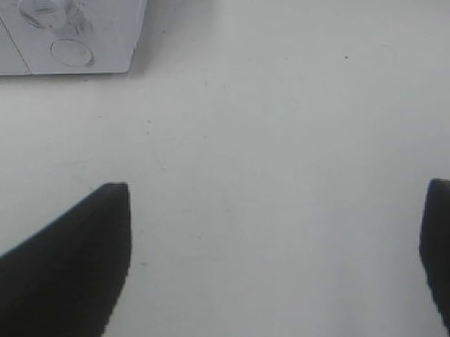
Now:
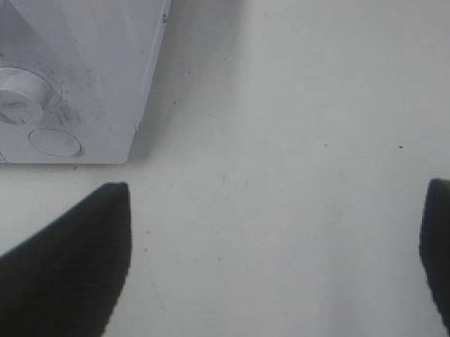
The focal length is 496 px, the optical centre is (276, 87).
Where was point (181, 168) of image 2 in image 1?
[172, 78]
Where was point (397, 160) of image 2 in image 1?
[344, 68]
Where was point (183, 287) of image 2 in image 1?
[178, 156]
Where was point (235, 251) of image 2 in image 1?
[217, 132]
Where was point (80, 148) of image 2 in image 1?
[91, 57]
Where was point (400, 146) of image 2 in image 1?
[347, 58]
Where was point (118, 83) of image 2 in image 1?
[121, 3]
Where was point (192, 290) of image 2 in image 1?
[185, 158]
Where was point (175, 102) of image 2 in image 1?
[164, 31]
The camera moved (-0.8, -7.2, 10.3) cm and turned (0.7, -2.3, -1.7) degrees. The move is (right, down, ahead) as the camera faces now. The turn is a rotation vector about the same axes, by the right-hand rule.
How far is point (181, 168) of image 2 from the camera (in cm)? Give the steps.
Same point in image 1: (172, 78)
Lens distortion: small
With the camera's turn undone = (172, 78) rotated by (-0.7, 2.3, 1.7) degrees = (193, 81)
Shift in y = 81 − 168 = -87 px
Pixels from centre = 81 − 87 = -6 px
Depth = (focal length × move down − pixels from centre × move ahead) / shift = (496 × (-7.2) − (-6) × 10.3) / (-87) = (-3571.2 − (-61.8)) / (-87) = -3509.4 / (-87) = 40.3 cm
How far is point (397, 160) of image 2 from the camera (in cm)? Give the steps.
Same point in image 1: (344, 68)
Lens distortion: small
With the camera's turn undone = (344, 68) rotated by (-0.7, 2.3, 1.7) degrees = (365, 76)
Shift in y = 76 − 160 = -84 px
Pixels from centre = 76 − 87 = -11 px
Depth = (focal length × move down − pixels from centre × move ahead) / shift = (496 × (-7.2) − (-11) × 10.3) / (-84) = (-3571.2 − (-113.3)) / (-84) = -3457.9 / (-84) = 41.2 cm
